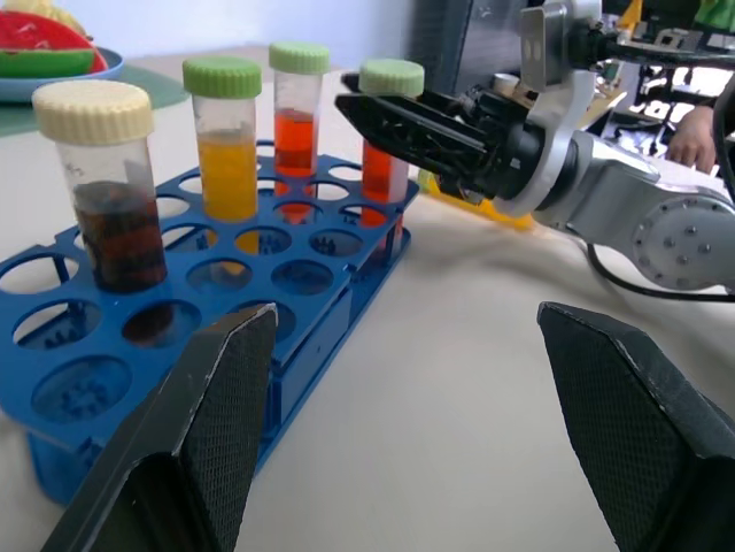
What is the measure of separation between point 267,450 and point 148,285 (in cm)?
8.1

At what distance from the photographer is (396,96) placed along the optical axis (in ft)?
0.77

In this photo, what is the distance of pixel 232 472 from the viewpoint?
73 millimetres

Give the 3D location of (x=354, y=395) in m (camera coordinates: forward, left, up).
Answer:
(0.210, 0.006, -0.054)

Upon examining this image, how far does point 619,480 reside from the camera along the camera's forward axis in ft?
0.24

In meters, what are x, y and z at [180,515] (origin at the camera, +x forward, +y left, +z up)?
(0.061, 0.026, -0.033)

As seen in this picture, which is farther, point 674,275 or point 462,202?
point 462,202

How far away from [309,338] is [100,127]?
0.341 feet

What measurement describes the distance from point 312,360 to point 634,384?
0.14 meters

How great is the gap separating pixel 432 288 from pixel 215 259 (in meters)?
0.14

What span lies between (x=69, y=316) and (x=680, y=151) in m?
1.14

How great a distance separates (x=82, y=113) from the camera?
0.453 ft

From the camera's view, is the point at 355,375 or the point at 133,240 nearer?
the point at 133,240

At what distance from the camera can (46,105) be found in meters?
0.14

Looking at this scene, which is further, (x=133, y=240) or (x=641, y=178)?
(x=641, y=178)

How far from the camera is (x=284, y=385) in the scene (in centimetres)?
17.1

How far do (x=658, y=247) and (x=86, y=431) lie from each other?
11.48 inches

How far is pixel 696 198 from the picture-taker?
0.25m

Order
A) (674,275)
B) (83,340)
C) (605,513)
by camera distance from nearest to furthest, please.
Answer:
(605,513) → (83,340) → (674,275)

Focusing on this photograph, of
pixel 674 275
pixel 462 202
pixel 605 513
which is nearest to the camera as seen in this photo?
pixel 605 513

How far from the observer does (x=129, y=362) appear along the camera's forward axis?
15.3 centimetres

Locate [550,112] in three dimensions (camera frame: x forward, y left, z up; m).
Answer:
(0.247, -0.100, 0.090)

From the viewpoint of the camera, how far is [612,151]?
26.7cm
